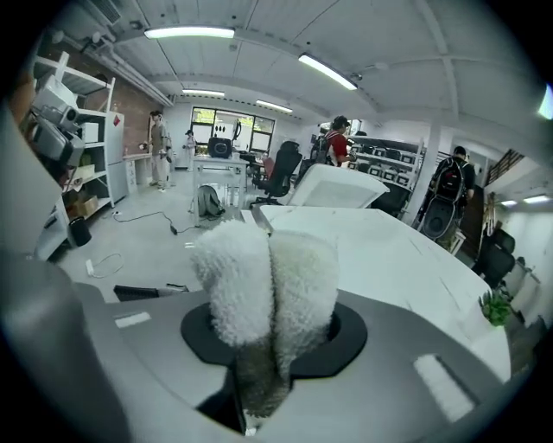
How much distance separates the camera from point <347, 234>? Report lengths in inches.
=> 11.3 inches
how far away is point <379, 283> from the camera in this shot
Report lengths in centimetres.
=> 15.3 centimetres
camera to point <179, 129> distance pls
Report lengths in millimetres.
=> 3783 millimetres
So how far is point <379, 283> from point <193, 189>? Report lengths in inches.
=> 62.5 inches
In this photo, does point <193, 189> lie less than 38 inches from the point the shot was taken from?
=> no
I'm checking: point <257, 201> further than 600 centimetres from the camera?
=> no
